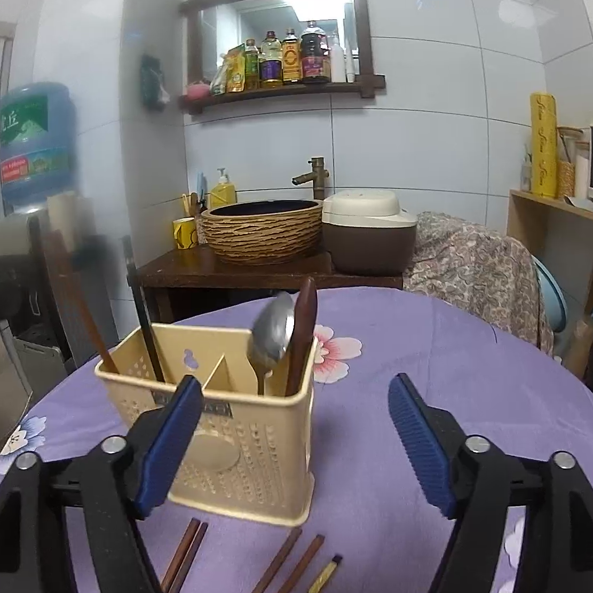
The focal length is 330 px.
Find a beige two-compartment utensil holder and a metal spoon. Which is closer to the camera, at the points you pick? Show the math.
Beige two-compartment utensil holder: pixel (236, 429), depth: about 17.6 cm
Metal spoon: pixel (272, 328), depth: about 21.1 cm
Comparison: 17.6 < 21.1
Answer: beige two-compartment utensil holder
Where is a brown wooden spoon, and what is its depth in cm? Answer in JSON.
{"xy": [302, 323], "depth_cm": 20.6}
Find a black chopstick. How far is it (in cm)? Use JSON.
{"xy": [145, 317], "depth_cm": 23.8}
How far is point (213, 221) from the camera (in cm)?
85.2
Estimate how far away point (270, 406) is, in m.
0.162
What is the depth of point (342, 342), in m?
0.485
